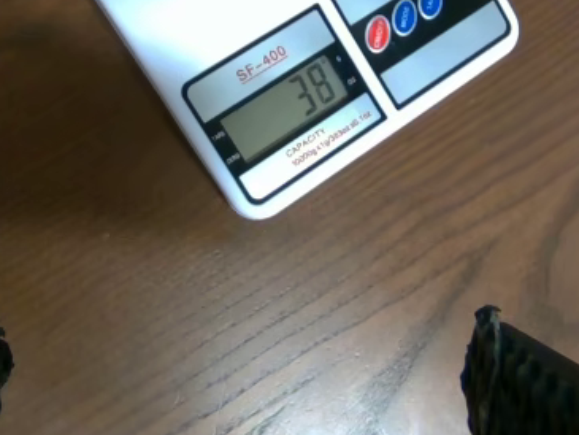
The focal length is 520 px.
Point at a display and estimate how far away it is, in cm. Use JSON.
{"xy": [294, 102], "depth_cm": 20.6}
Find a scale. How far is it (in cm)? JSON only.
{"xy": [305, 40], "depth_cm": 20.8}
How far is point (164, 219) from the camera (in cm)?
21.0
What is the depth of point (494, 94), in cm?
24.1
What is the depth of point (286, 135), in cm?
20.5
